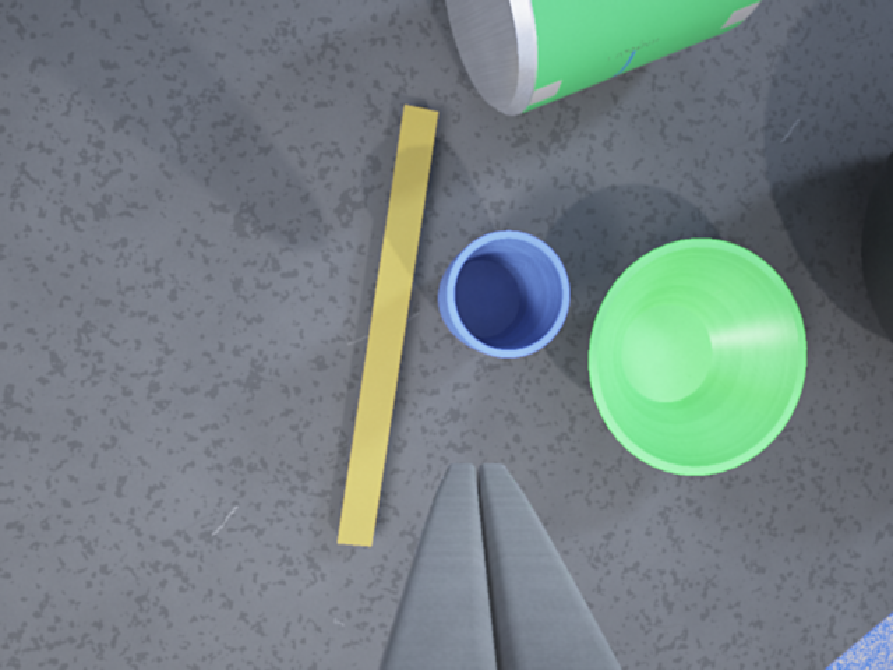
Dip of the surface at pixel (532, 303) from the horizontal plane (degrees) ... 84
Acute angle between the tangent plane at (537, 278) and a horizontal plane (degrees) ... 87
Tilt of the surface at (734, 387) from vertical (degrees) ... 44
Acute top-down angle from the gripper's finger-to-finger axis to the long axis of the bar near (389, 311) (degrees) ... 82
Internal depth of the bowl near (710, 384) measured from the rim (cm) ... 2.6
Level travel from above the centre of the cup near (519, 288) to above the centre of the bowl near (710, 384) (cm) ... 9.4
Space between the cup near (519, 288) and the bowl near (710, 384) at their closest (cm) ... 2.1
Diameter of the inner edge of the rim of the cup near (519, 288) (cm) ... 4.1
